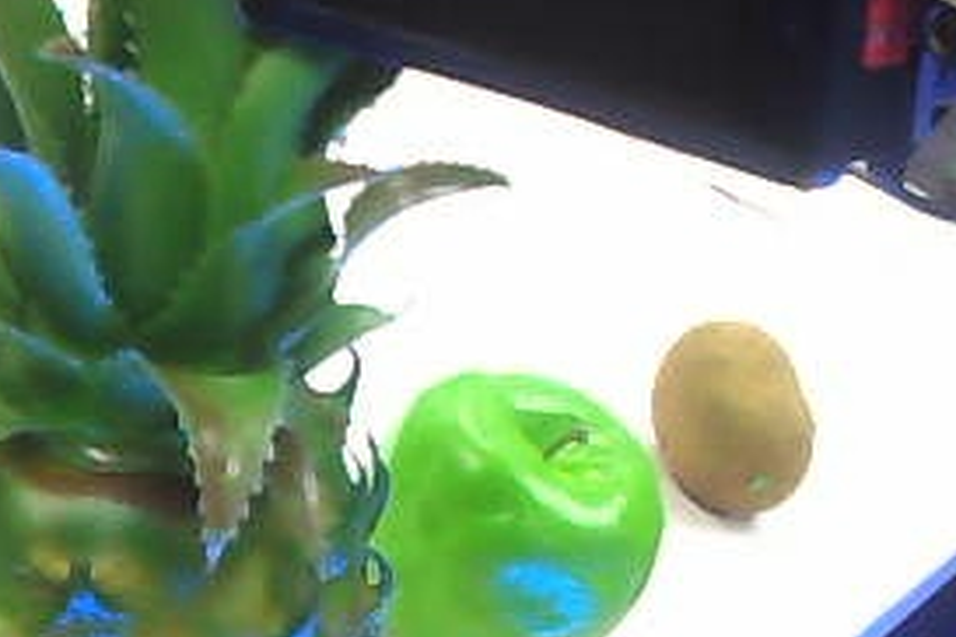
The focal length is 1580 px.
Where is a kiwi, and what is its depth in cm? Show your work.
Position in the image: (733, 421)
Opposite edges: (693, 327), (766, 509)
Size in pixels = sqrt((766 - 693)^2 + (509 - 327)^2) = 196 px
Real size: about 6.8 cm
Distance from the camera = focal length * real size / size in pixels = 1580 * 6.8 / 196 = 54.8 cm
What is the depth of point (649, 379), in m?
0.621
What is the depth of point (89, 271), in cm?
20.0
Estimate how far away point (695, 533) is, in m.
0.532
